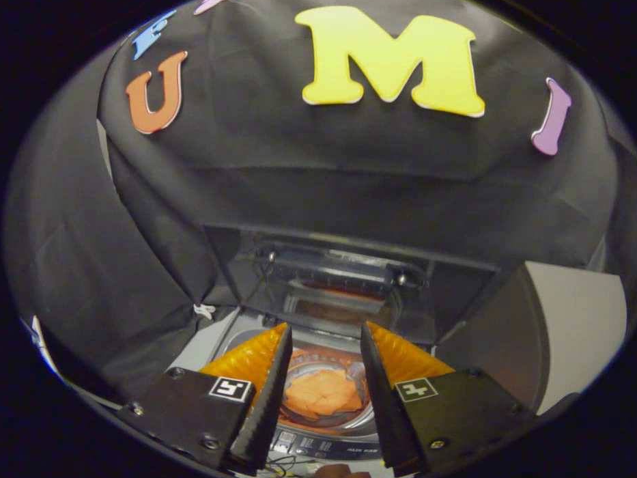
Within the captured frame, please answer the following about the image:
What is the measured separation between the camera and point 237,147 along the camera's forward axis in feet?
1.547

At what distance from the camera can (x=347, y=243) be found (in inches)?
8.18

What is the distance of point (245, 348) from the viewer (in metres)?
0.106

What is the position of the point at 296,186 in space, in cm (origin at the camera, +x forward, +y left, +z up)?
(53.0, 5.5, 15.0)

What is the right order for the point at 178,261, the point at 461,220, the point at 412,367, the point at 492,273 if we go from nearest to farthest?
the point at 412,367, the point at 492,273, the point at 461,220, the point at 178,261

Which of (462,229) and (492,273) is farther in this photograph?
(462,229)

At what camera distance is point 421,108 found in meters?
0.327

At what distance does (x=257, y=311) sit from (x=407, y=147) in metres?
0.478

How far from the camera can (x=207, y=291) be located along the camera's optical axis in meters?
1.018

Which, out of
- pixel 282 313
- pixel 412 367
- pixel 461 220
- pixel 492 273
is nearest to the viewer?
pixel 412 367

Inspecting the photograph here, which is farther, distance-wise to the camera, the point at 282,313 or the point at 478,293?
the point at 282,313

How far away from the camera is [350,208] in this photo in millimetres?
547

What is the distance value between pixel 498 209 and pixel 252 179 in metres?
0.668

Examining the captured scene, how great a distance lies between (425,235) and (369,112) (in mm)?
396

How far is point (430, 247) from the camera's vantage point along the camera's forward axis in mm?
588

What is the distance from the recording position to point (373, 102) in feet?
1.120

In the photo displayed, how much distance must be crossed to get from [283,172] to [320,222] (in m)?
0.188

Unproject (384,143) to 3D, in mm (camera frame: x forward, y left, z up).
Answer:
(405, -136, 231)

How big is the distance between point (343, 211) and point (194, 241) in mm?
631

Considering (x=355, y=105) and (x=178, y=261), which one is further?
(x=178, y=261)

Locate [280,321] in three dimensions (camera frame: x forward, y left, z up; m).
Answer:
(0.358, 0.068, -0.167)

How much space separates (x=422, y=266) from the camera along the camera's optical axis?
20.6 centimetres

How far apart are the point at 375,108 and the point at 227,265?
41.8cm
